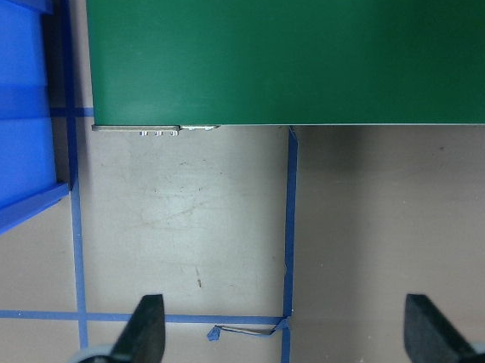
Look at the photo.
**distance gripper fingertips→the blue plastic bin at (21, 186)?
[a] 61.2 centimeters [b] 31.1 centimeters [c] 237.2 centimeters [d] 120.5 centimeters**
b

